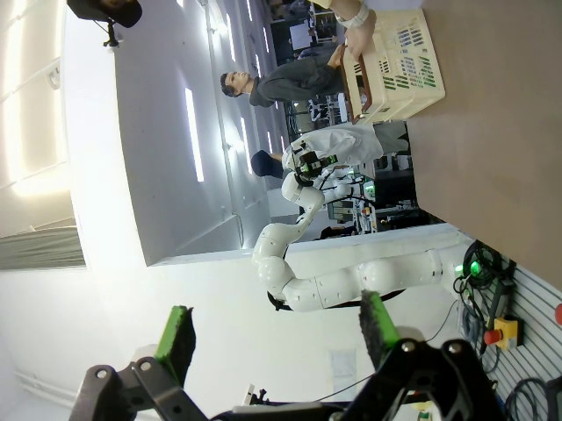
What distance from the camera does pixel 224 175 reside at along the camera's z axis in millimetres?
3889

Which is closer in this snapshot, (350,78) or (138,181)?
(350,78)

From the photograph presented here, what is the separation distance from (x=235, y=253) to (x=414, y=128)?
4.977 feet

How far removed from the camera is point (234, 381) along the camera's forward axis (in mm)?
2123

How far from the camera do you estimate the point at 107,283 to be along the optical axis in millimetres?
2125

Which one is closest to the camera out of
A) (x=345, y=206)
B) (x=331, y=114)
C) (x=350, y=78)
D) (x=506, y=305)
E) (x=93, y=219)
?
(x=506, y=305)

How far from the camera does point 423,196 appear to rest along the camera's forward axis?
1.01m

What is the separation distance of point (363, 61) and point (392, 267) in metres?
0.60

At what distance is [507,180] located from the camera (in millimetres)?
464

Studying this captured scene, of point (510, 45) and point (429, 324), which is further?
point (429, 324)

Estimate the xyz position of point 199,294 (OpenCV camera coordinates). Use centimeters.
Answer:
(-53.3, 52.8, 205.4)

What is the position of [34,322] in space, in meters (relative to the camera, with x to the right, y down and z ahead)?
(-2.343, 1.018, 2.263)

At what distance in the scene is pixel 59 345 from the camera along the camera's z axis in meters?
2.26

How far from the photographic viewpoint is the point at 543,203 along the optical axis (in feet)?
1.18

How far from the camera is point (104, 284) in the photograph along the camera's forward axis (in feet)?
6.98

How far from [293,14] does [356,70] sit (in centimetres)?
633.4

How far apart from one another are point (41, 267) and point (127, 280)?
103.0 cm

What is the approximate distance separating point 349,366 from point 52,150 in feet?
11.03

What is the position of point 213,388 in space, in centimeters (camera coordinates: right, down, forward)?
(-49.5, 132.1, 214.7)

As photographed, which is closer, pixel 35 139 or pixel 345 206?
pixel 35 139

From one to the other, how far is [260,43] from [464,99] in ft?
20.46

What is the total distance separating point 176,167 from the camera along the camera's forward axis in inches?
108.50

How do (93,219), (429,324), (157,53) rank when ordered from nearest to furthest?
(429,324)
(93,219)
(157,53)
